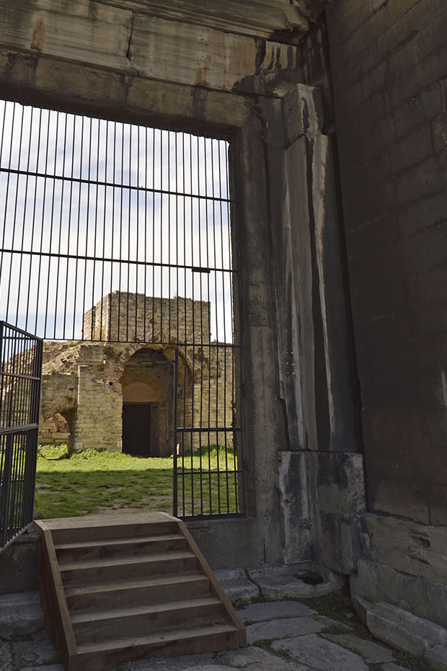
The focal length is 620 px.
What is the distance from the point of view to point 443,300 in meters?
4.59

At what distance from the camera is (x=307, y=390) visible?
5.71 metres

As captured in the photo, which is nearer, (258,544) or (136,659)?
(136,659)

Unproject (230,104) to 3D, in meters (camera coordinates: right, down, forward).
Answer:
(0.07, -2.32, 5.99)

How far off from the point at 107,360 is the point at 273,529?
9770 millimetres

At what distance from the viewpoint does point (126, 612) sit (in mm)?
4256

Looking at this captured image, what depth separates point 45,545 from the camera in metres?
4.66

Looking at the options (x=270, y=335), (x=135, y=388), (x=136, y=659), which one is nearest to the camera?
(x=136, y=659)

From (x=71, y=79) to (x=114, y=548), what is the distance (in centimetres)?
394

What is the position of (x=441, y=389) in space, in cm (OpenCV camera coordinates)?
(154, 36, 464)

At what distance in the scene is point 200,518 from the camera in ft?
18.2

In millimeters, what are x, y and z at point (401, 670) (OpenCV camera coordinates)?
(1019, 1906, 4037)

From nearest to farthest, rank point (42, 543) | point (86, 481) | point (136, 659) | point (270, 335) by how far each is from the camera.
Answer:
1. point (136, 659)
2. point (42, 543)
3. point (270, 335)
4. point (86, 481)

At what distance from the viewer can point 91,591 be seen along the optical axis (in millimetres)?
4360

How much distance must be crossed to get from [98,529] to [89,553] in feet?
0.85

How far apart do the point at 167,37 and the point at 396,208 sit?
2.80 meters

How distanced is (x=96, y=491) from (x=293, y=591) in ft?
13.1

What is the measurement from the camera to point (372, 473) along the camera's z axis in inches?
210

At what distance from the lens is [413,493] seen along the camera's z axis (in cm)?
490

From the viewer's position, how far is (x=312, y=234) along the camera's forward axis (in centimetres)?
578

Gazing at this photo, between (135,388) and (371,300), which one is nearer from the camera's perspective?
(371,300)

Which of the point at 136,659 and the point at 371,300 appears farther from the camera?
the point at 371,300

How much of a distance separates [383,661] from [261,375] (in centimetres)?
234
